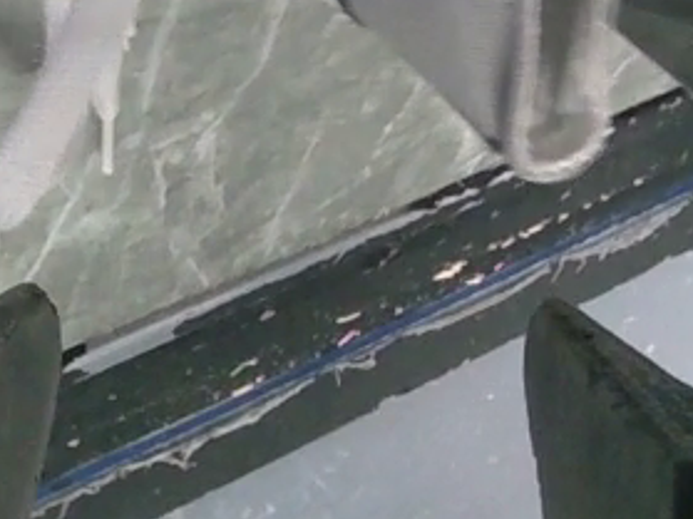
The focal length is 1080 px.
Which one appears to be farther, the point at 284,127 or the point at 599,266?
the point at 599,266

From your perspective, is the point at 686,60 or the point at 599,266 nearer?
the point at 686,60

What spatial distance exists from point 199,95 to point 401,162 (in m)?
0.082

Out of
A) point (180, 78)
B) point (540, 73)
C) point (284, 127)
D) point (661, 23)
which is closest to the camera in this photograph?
point (661, 23)

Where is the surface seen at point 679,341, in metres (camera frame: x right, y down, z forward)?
(0.175, 0.042, 0.573)

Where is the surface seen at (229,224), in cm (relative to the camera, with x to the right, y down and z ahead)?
(-3.3, -1.0, 29.9)

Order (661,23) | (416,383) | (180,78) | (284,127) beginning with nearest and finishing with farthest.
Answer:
(661,23) < (180,78) < (284,127) < (416,383)

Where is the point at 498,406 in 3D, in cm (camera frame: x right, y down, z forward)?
(7.0, 6.7, 50.3)

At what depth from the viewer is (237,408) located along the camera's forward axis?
14.64 inches

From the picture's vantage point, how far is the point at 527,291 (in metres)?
0.422

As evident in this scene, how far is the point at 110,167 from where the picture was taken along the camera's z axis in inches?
10.10

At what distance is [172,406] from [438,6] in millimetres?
202

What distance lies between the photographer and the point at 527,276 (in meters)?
0.410

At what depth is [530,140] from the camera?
198 mm

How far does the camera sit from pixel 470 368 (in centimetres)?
45.2

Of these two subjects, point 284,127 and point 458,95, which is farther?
point 284,127

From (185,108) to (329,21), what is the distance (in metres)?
0.041

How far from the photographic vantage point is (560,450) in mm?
125

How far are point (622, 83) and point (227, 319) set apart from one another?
148mm

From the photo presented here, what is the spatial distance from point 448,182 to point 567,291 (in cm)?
12.2

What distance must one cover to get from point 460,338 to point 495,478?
0.186m

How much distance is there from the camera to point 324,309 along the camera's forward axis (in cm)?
35.9

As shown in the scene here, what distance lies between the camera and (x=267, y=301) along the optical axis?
1.109 ft
